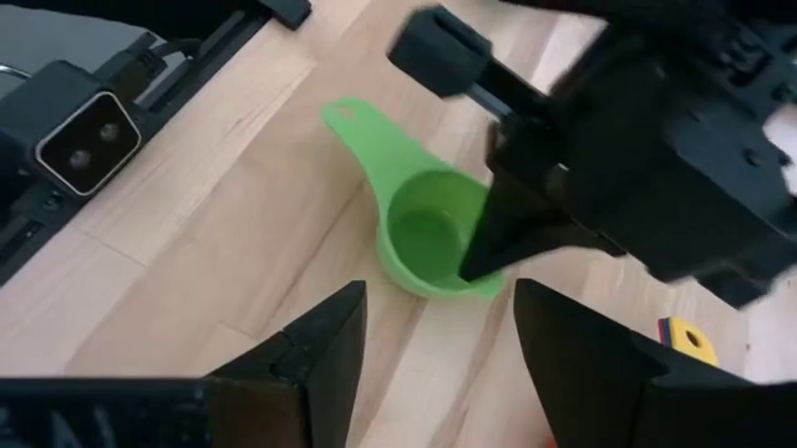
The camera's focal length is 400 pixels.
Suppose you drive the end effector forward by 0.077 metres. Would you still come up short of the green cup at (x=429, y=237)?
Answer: yes
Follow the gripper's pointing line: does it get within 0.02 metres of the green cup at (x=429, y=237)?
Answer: no
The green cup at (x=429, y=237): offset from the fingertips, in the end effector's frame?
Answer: right: 0.007 metres / down: 0.036 metres / forward: 0.131 metres
